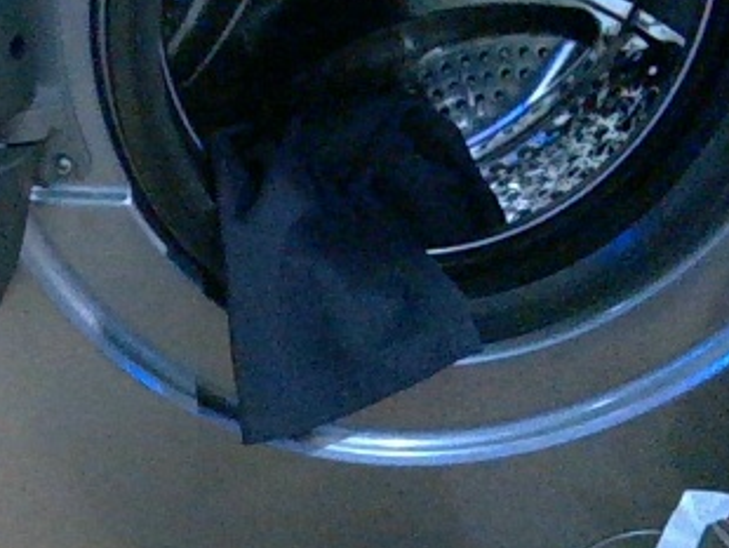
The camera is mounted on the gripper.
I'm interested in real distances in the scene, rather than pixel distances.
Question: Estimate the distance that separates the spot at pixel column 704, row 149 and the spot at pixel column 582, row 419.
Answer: Approx. 17.4 cm

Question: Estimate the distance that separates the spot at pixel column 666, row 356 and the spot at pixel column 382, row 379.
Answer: Approx. 17.9 cm

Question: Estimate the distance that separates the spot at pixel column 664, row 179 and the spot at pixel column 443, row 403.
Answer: Approx. 18.7 cm

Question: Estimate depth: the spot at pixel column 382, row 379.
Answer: Approx. 54.2 cm

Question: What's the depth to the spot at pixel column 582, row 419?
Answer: Approx. 60.9 cm

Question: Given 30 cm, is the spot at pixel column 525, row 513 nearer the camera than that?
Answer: No

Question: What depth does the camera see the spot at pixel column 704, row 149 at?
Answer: Approx. 58.6 cm

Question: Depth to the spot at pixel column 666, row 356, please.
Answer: Approx. 59.7 cm

